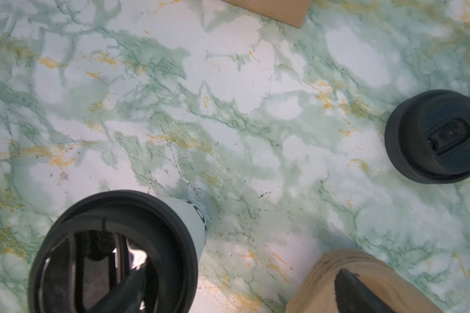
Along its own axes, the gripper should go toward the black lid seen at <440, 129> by 19.9 cm to the right and 3.4 cm up.
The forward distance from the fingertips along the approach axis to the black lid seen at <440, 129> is 12.7 cm.
